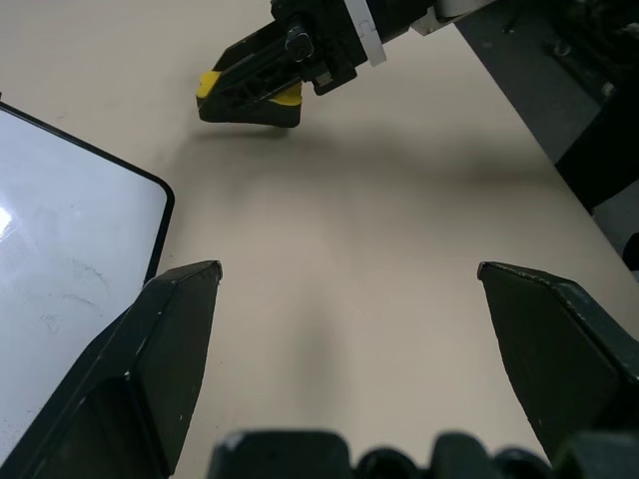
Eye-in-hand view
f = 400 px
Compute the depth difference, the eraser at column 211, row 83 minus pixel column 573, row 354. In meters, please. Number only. 0.174
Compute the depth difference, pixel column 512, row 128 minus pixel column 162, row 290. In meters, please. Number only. 0.281
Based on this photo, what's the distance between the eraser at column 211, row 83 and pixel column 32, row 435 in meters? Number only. 0.226
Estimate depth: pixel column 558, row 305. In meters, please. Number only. 0.071
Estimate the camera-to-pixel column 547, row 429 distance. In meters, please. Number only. 0.072
